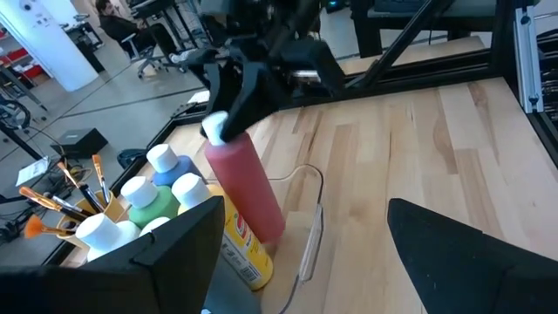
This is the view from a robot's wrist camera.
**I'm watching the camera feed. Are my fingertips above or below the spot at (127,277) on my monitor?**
above

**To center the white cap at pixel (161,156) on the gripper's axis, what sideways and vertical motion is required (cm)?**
14.2 cm left / 4.6 cm down

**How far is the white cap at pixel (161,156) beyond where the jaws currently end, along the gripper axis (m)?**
0.193 m

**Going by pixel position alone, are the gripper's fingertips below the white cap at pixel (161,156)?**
yes

